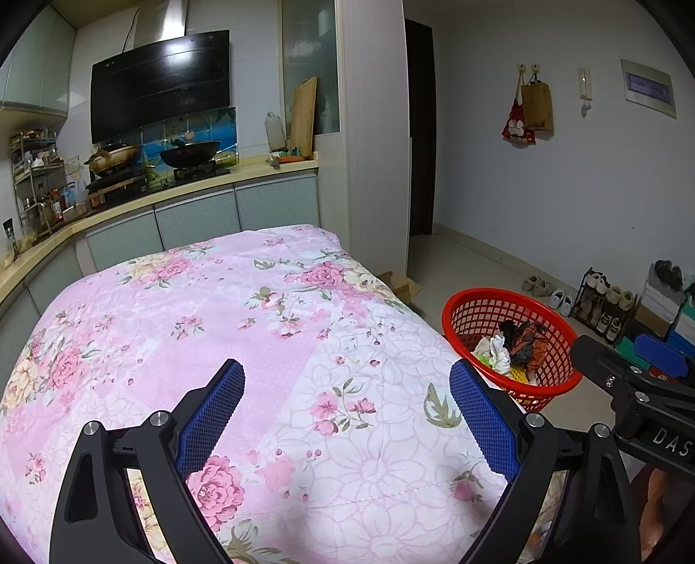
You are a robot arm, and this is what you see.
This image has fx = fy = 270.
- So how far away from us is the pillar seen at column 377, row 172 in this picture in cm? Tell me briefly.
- The camera is 102.9 cm from the pillar seen at column 377, row 172.
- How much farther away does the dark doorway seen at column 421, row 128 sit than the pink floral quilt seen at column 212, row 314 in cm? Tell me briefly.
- The dark doorway seen at column 421, row 128 sits 168.1 cm further back.
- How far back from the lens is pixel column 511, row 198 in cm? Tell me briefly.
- About 171.9 cm from the camera.
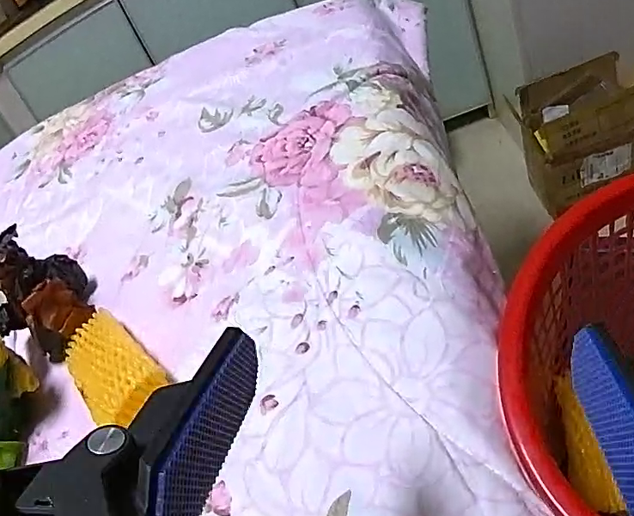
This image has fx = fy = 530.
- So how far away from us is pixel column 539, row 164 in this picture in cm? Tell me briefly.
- The camera is 96.8 cm from pixel column 539, row 164.
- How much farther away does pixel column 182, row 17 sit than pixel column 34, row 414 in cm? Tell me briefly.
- Pixel column 182, row 17 sits 79.2 cm further back.
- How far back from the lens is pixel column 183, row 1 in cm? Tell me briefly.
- About 104.2 cm from the camera.
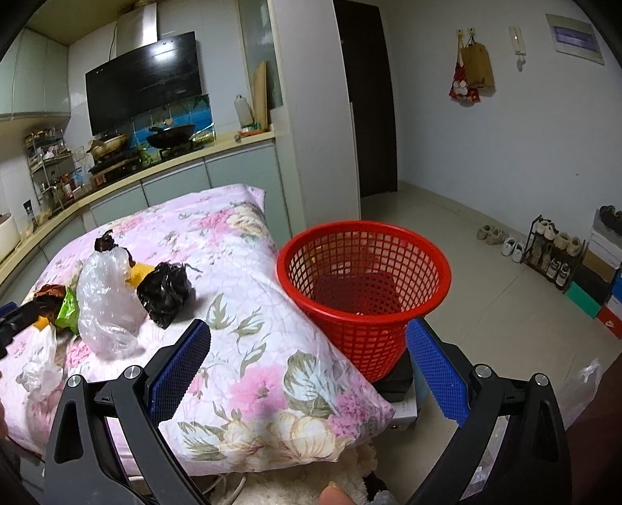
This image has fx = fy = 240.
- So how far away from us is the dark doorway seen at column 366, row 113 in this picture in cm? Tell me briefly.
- The camera is 191.4 cm from the dark doorway seen at column 366, row 113.
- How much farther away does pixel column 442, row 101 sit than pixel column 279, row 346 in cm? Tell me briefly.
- Pixel column 442, row 101 sits 129.4 cm further back.
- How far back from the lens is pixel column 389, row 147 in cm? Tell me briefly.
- About 215.6 cm from the camera.
